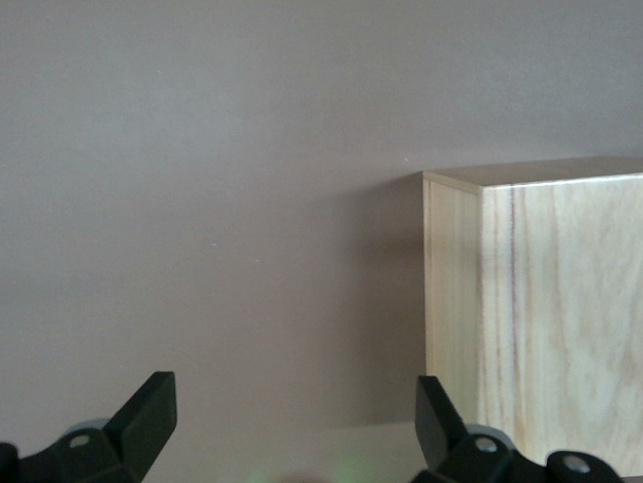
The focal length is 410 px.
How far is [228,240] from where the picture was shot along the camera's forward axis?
0.60 m

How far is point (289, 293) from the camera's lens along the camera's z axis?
2.026 ft

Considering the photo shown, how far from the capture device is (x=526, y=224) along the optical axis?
0.39 metres

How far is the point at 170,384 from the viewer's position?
150 millimetres

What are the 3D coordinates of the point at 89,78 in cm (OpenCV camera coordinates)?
(-30.8, -21.6, 54.0)

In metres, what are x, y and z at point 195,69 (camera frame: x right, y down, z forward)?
(-0.167, -0.228, 0.541)

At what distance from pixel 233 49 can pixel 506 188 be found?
0.39 metres

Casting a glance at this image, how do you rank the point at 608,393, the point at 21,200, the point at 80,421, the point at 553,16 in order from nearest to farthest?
the point at 608,393, the point at 553,16, the point at 21,200, the point at 80,421

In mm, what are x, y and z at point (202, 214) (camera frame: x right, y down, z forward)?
(-171, -39, 587)

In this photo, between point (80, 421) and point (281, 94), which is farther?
point (80, 421)

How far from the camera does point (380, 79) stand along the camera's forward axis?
1.806ft

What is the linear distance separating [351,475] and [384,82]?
633 mm

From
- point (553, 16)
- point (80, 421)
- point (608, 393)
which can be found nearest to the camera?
point (608, 393)

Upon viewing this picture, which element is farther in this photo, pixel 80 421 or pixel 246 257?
pixel 80 421

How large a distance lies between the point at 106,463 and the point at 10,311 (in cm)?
67.7

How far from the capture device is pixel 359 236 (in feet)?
1.97

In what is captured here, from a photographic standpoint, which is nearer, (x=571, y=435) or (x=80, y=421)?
(x=571, y=435)

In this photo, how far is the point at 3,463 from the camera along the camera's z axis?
3.68 inches

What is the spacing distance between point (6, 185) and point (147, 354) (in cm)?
31.3

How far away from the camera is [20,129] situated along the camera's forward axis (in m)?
0.55

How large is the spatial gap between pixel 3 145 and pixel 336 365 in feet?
1.87

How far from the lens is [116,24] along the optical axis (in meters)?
0.53

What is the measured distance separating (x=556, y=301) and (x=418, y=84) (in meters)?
0.33
